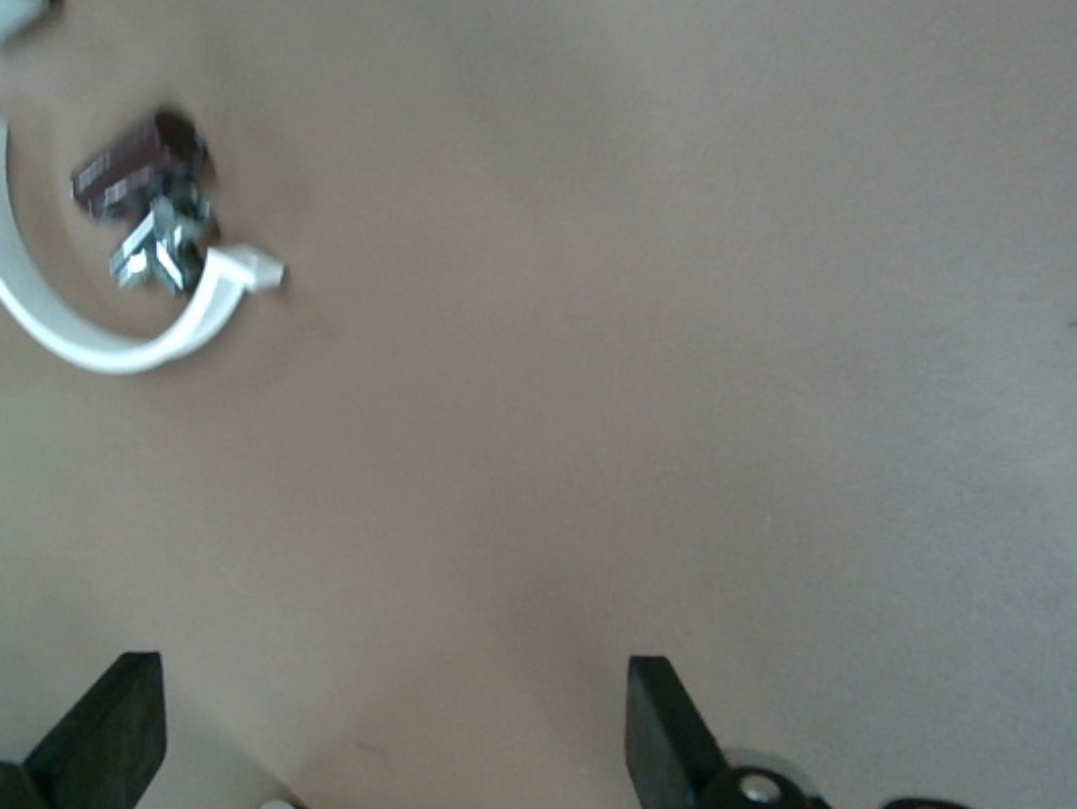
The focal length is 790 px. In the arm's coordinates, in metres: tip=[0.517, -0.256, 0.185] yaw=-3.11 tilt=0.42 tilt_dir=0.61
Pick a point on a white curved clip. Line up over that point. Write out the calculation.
White curved clip: pixel (238, 269)
Spot straight below the gripper: (576, 414)
Error right in the picture ≈ -0.145 m
Error up in the picture ≈ 0.061 m
Picture right, in the arm's axes = (cos(yaw), sin(yaw)) = (cos(-3.11), sin(-3.11)) = (-1.000, -0.032)
Picture up, in the arm's axes = (-sin(yaw), cos(yaw)) = (0.032, -1.000)
Move = error right × picture right + error up × picture up = -0.145 × (-1.000, -0.032) + 0.061 × (0.032, -1.000) = (0.147, -0.056) m
Target = tip + move = (0.517, -0.256) + (0.147, -0.056) = (0.664, -0.312) m
Distance to move = √(0.147² + (-0.056)²) = 0.157 m
Lined up before the move (within 0.02 m)? 0.157 ≥ 0.02, so no
